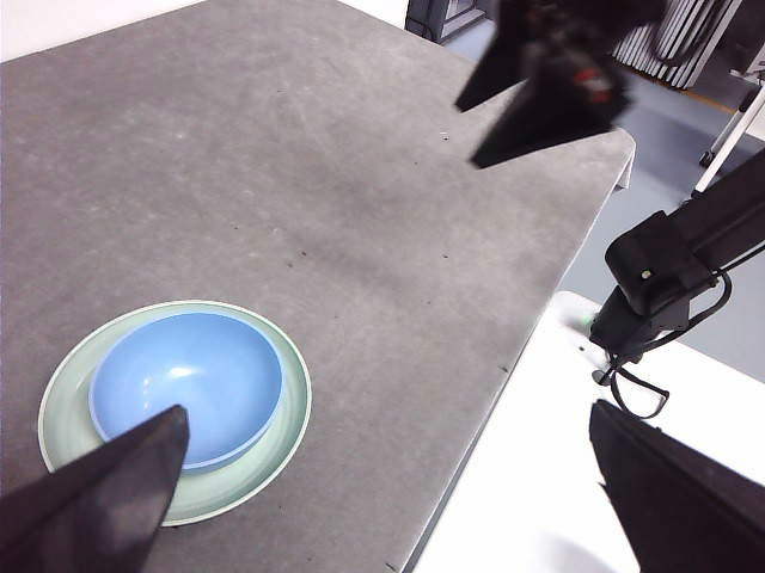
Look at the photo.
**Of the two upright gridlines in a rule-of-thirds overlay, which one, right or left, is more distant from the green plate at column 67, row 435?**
Right

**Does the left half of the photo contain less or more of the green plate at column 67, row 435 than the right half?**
More

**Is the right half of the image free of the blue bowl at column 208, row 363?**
Yes

